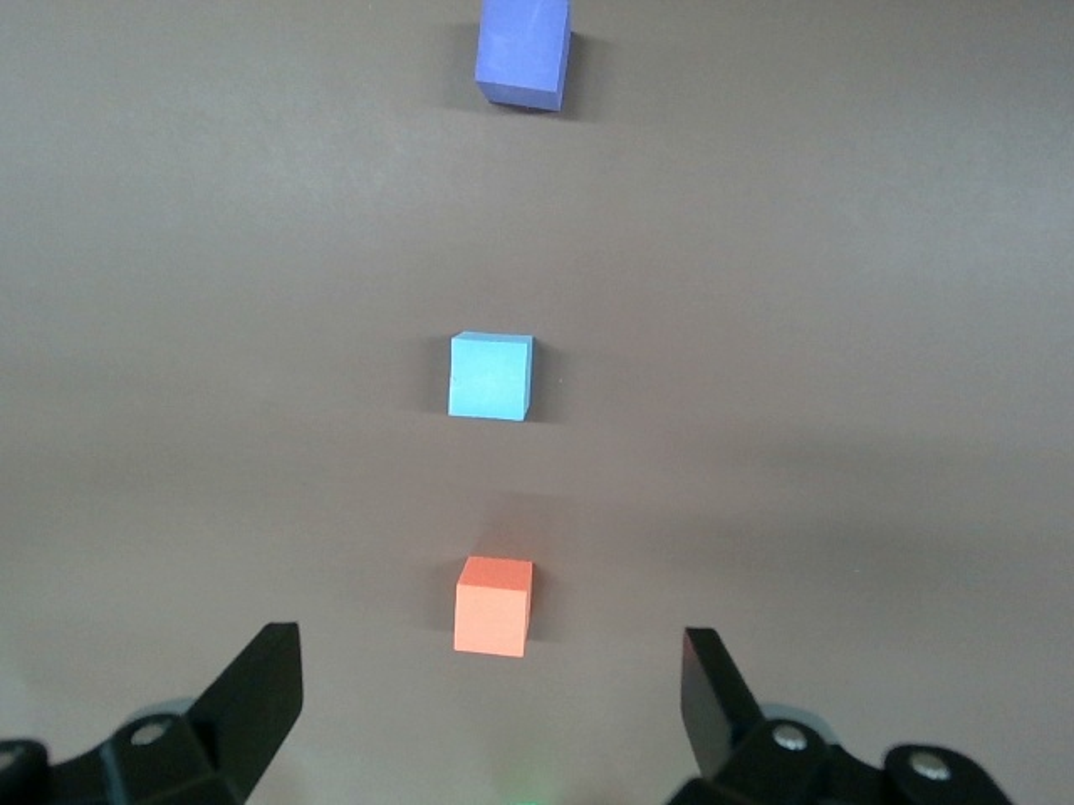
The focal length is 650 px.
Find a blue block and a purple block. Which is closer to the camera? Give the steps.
Blue block: pixel (490, 374), depth ≈ 49.5 cm
Purple block: pixel (522, 51), depth ≈ 44.7 cm
Compare the depths: 44.7 < 49.5
Closer to the camera: purple block
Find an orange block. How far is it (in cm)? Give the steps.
Location: (494, 604)
Opposite edges: (488, 655), (497, 558)
Apparent span = sqrt((497 - 488)^2 + (655 - 558)^2) = 97 px
Real span ≈ 8.3 cm
Depth = focal length * real span / apparent span = 650 * 8.3 / 97 = 55.6 cm
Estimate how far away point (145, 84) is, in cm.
52.3
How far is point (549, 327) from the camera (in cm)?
54.9
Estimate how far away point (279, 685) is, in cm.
13.8
